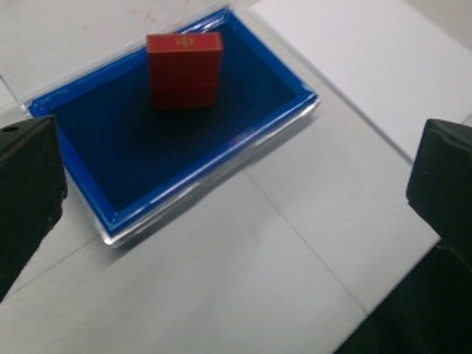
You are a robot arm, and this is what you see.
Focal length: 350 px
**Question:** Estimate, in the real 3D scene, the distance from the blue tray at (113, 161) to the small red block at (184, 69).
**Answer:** Somewhere around 5.5 centimetres.

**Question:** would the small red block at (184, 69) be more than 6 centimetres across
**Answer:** Nope.

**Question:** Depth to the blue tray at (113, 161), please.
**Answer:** 16.9 centimetres or so.

